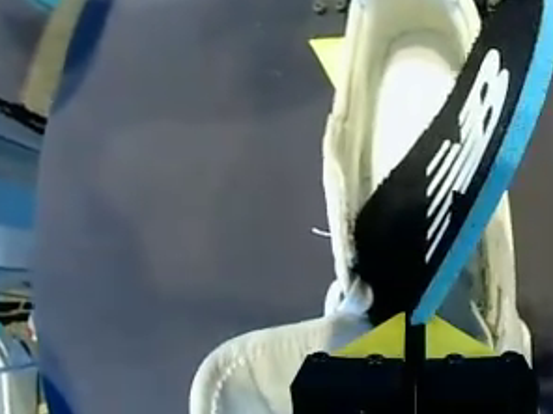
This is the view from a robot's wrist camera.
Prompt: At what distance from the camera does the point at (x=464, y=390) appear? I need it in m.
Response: Its depth is about 0.071m.

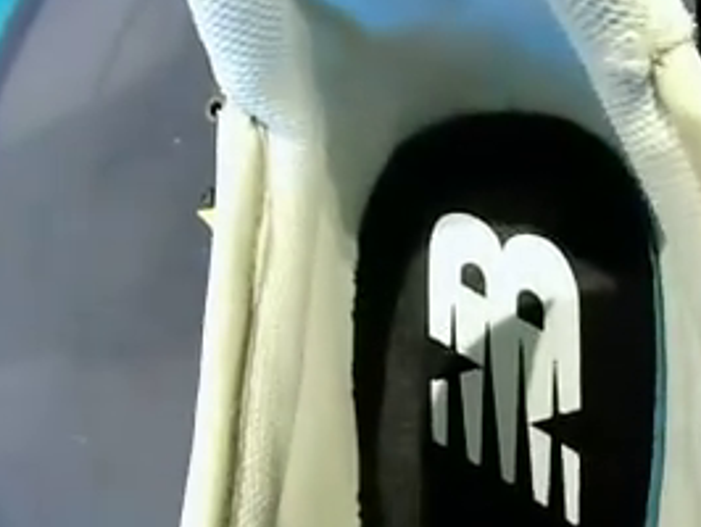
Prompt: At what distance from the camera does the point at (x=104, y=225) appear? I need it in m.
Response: Its depth is about 0.217m.

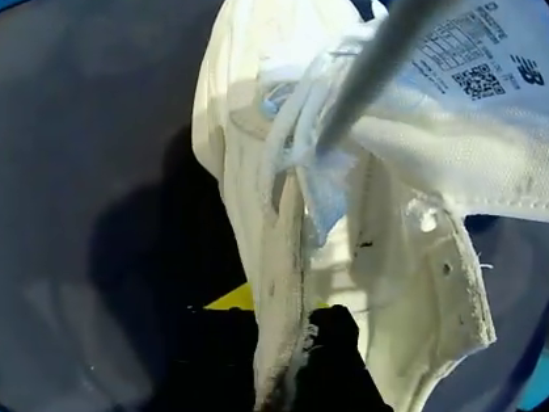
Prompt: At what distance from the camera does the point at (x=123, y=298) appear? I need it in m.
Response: Its depth is about 0.143m.

